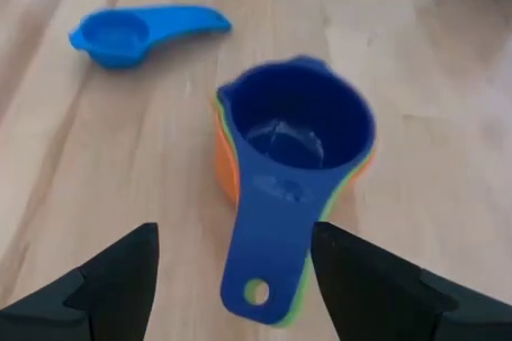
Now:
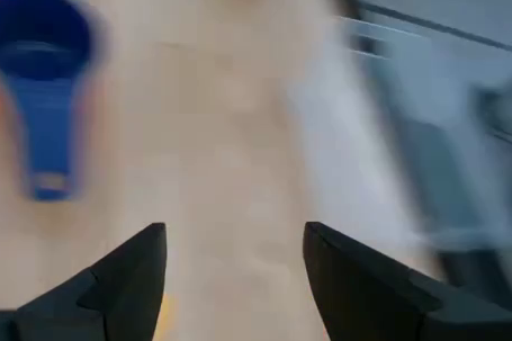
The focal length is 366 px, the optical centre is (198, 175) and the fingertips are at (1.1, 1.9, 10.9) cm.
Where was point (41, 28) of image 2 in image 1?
[306, 111]
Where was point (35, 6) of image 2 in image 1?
[303, 85]
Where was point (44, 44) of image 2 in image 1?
[304, 130]
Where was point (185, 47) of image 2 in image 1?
[439, 120]
